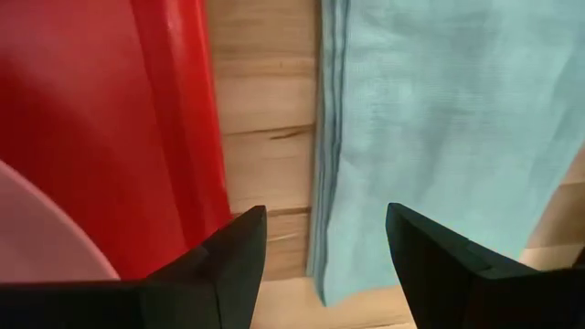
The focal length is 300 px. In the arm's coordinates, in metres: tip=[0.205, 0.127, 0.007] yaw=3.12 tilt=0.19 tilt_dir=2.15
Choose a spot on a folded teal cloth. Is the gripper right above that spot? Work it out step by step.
Folded teal cloth: pixel (440, 119)
Spot straight below the gripper: (319, 189)
Error right in the picture ≈ 0.049 m
Error up in the picture ≈ 0.027 m
Picture right, in the arm's axes = (cos(yaw), sin(yaw)) = (cos(3.12), sin(3.12)) = (-1.000, 0.022)
Picture up, in the arm's axes = (-sin(yaw), cos(yaw)) = (-0.022, -1.000)
Move = error right × picture right + error up × picture up = 0.049 × (-1.000, 0.022) + 0.027 × (-0.022, -1.000) = (-0.050, -0.026) m
Goal = tip + move = (0.205, 0.127) + (-0.050, -0.026) = (0.155, 0.101) m
Distance to move = √((-0.050)² + (-0.026)²) = 0.056 m
Lined up (within 0.02 m)? 0.056 ≥ 0.02, so no
